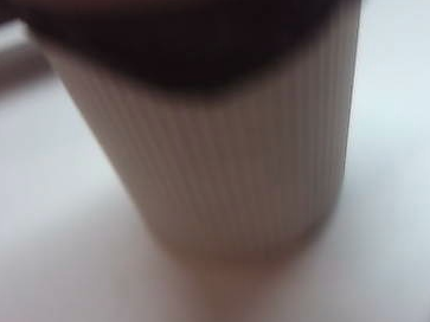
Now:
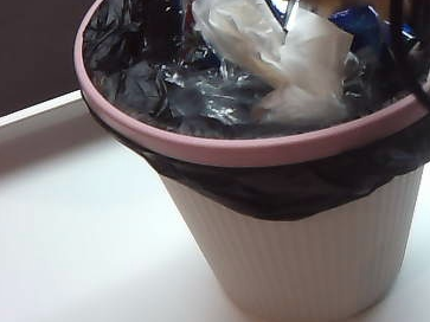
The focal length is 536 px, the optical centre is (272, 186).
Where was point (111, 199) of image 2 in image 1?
[26, 150]
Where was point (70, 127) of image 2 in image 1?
out of view
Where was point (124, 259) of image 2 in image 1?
[41, 209]
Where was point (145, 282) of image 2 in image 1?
[63, 230]
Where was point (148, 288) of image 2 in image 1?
[67, 236]
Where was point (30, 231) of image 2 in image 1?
out of view
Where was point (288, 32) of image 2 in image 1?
out of view
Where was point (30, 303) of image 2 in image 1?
out of view
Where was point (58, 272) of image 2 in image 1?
out of view
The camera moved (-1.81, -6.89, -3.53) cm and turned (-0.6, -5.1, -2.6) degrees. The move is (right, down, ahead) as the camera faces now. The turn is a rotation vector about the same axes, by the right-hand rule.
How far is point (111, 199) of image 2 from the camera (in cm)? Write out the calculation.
In image 1: (26, 150)
Lens distortion: small
With the camera's turn undone = (26, 150) rotated by (0.6, 5.1, 2.6) degrees = (83, 136)
Shift in y = 136 - 199 = -63 px
Pixels from centre = 136 - 186 = -50 px
Depth = (focal length * move down - pixels from centre * move ahead) / shift = (536 * (-6.89) - (-50) * (-3.53)) / (-63) = (-3693.04 - 176.5) / (-63) = -3869.54 / (-63) = 61.4 cm
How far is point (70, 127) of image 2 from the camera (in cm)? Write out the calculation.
In image 1: out of view, so can't triangulate
Depth: about 71.0 cm
